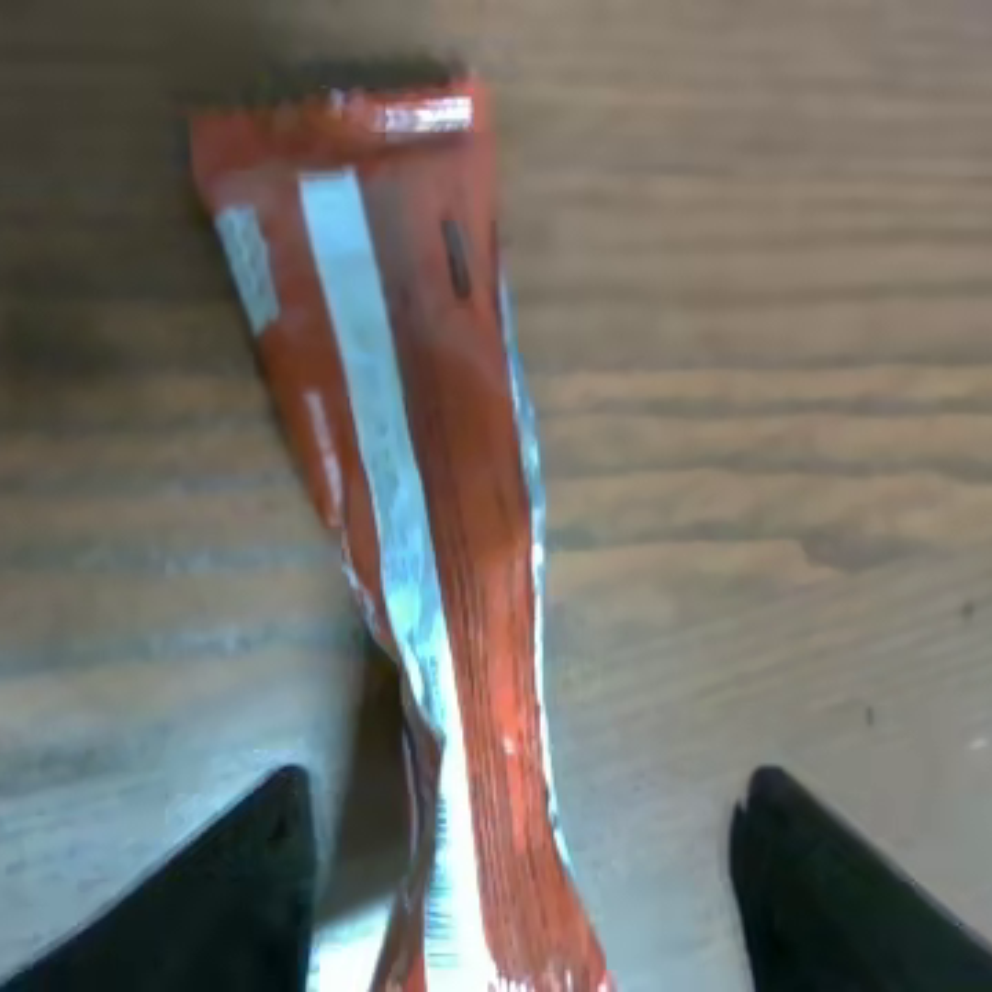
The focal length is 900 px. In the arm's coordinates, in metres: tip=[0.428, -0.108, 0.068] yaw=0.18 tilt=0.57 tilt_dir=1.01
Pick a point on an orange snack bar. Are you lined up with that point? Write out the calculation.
Orange snack bar: pixel (422, 472)
Where the gripper would land: (356, 660)
Gap right in the picture ~ 0.006 m
Gap up in the picture ~ 0.034 m
Picture right, in the arm's axes = (cos(yaw), sin(yaw)) = (cos(0.18), sin(0.18)) = (0.984, 0.179)
Picture up, in the arm's axes = (-sin(yaw), cos(yaw)) = (-0.179, 0.984)
Move = gap right * picture right + gap up * picture up = 0.006 * (0.984, 0.179) + 0.034 * (-0.179, 0.984) = (0.000, 0.035) m
Target = tip + move = (0.428, -0.108) + (0.000, 0.035) = (0.428, -0.073) m
Length of the move = sqrt(0.000**2 + 0.035**2) = 0.035 m
Lined up (within 0.02 m)? 0.035 >= 0.02, so no
